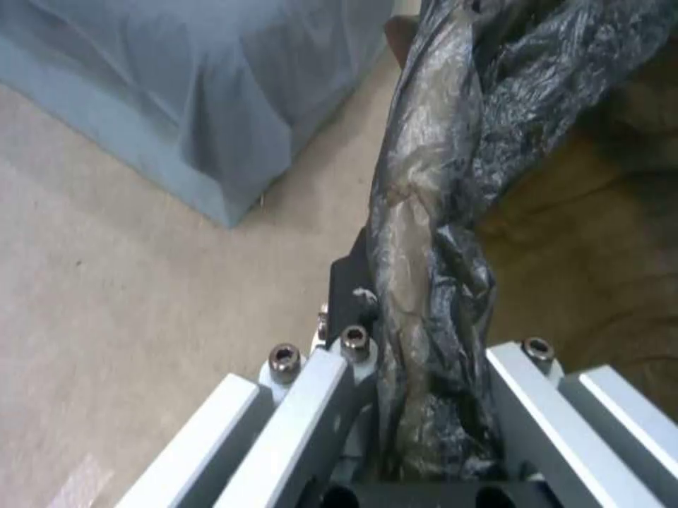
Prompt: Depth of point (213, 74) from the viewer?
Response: Roughly 44.5cm

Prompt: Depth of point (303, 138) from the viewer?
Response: Roughly 67.4cm

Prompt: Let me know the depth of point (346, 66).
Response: Roughly 69.1cm

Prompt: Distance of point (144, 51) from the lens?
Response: Roughly 47.0cm

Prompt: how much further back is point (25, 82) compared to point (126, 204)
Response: Roughly 10.6cm

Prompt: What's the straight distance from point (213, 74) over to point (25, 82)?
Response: Roughly 66.0cm

